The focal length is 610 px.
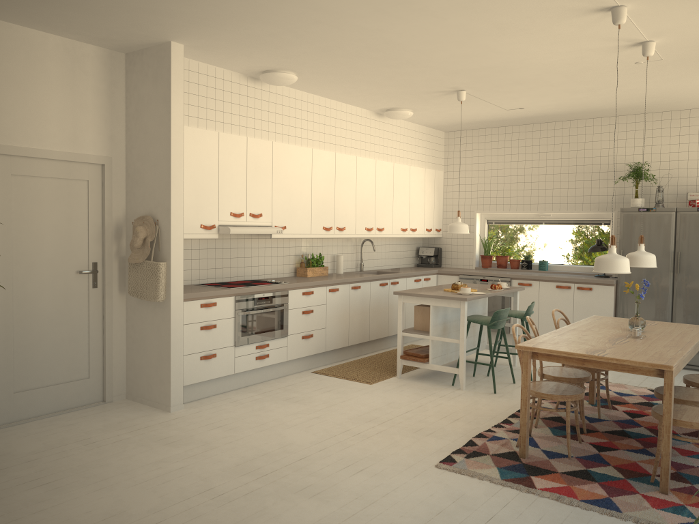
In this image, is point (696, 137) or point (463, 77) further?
point (696, 137)

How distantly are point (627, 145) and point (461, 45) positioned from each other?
3674mm

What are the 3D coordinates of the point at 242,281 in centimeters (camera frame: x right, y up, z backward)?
(-106, -24, -601)

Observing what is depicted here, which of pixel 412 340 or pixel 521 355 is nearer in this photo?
pixel 521 355

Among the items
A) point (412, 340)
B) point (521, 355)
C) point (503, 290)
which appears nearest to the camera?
point (521, 355)

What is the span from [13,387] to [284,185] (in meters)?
2.99

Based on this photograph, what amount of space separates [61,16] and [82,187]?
1.29 meters

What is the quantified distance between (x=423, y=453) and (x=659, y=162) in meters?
5.05

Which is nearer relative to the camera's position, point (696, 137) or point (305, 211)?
point (305, 211)

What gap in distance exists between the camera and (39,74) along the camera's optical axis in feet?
14.7

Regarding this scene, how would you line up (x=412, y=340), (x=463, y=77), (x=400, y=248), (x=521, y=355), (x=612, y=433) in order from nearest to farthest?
(x=521, y=355) < (x=612, y=433) < (x=463, y=77) < (x=412, y=340) < (x=400, y=248)

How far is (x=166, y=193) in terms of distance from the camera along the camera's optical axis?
15.6 ft

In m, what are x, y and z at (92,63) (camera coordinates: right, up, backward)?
(-2.04, 1.54, -4.80)

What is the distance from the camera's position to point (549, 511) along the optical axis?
10.5 ft

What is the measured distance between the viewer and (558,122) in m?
7.80

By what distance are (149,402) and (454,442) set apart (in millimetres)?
2475

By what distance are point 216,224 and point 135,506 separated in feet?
9.11

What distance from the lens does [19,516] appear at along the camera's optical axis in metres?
3.06

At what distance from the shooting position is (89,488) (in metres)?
3.39

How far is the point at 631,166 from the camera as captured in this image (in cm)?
697

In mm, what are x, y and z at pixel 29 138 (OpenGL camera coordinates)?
(-2343, 870, -4434)

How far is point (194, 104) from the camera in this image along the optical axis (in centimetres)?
520

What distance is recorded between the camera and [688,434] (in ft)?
14.6
